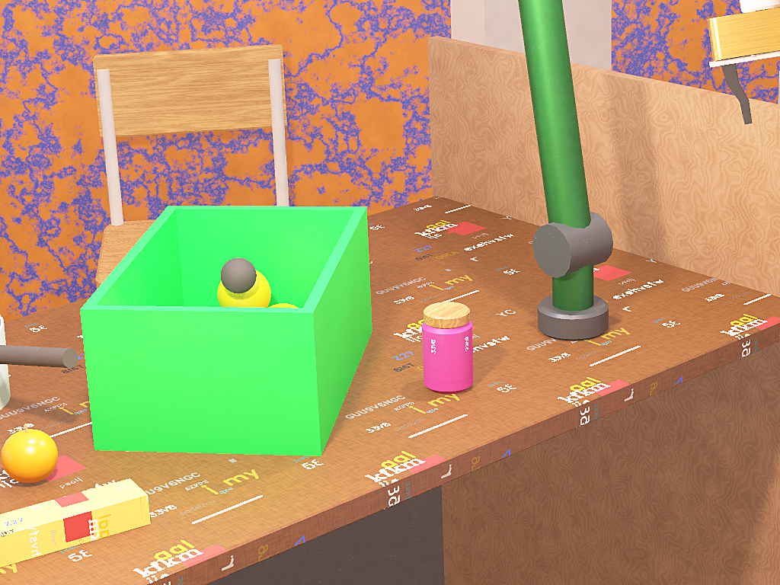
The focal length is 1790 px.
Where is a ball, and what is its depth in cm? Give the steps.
Pixel: (238, 275)
Edge pixels: (220, 275), (256, 275)
Apparent size = 256 - 220 = 36 px
Actual size: about 4.3 cm
Distance = focal length * actual size / apparent size = 1790 * 4.3 / 36 = 213.8 cm
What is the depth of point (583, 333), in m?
2.27
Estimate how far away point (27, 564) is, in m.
1.78
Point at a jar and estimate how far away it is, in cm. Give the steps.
Pixel: (447, 348)
Edge pixels: (446, 301), (448, 394)
Apparent size = sqrt((448 - 446)^2 + (394 - 301)^2) = 93 px
Actual size: about 10.9 cm
Distance = focal length * actual size / apparent size = 1790 * 10.9 / 93 = 209.8 cm
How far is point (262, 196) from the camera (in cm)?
442.0
